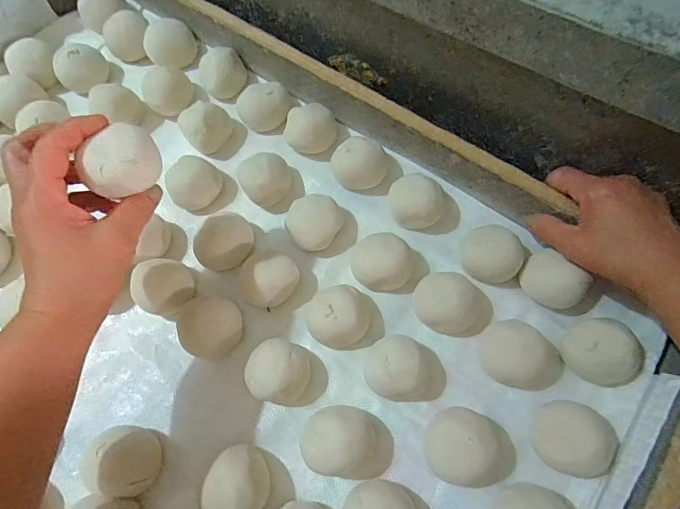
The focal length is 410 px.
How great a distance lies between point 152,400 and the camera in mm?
365

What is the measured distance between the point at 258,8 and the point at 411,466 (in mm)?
487

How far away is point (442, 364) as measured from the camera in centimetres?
36.4

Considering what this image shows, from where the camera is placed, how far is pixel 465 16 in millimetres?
302

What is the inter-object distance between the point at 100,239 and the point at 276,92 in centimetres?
26.1

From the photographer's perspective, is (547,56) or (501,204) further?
(501,204)

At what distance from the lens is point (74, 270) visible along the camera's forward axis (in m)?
0.247

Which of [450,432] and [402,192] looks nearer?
[450,432]

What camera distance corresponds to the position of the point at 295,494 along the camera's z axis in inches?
13.14

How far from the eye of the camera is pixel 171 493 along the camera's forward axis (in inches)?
13.10

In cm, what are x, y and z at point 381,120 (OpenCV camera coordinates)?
(4.2, -13.8, 41.8)

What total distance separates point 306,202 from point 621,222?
260 mm

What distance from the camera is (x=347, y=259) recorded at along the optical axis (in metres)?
0.397

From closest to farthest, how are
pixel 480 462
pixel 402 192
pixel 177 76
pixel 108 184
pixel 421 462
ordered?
pixel 108 184 → pixel 480 462 → pixel 421 462 → pixel 402 192 → pixel 177 76

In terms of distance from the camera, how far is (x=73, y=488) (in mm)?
342

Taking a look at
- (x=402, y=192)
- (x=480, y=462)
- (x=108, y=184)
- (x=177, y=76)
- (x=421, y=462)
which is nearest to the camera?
(x=108, y=184)

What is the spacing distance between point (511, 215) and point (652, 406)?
0.627 feet

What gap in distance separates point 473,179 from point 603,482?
10.59 inches

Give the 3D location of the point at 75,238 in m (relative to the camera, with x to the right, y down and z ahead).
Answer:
(-0.163, -0.010, 0.252)

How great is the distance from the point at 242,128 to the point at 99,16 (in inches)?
10.13

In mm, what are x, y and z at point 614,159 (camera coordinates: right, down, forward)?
(227, -79, 337)

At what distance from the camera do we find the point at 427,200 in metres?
0.383

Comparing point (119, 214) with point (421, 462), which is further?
point (421, 462)
